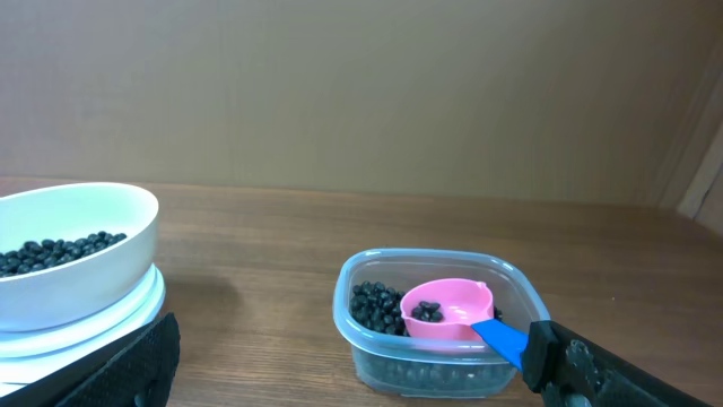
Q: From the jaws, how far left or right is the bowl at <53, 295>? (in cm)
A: 21.6 cm left
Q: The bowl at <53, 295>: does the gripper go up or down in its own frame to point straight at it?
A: down
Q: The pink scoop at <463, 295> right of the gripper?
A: yes
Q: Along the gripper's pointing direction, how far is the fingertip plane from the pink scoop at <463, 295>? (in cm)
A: 18.7 cm
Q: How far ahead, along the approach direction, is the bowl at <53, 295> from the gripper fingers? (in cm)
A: 13.3 cm
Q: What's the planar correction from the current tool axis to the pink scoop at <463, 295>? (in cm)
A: 9.2 cm right, 13.6 cm down
